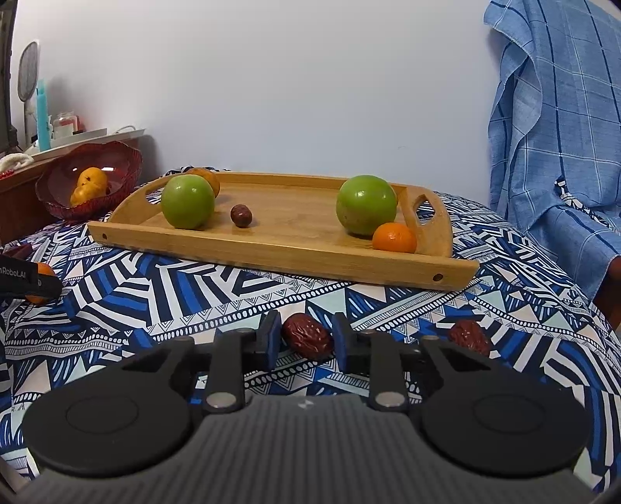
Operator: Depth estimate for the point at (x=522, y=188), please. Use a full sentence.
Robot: In this image, the depth of the point at (x=522, y=188) is roughly 489mm.
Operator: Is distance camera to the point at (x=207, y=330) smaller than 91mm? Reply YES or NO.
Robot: NO
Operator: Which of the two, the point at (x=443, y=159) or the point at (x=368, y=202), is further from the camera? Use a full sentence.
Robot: Ranking the point at (x=443, y=159) and the point at (x=368, y=202) by depth, the farther comes out as the point at (x=443, y=159).
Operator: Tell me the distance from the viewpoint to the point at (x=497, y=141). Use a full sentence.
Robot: The depth of the point at (x=497, y=141) is 554mm.
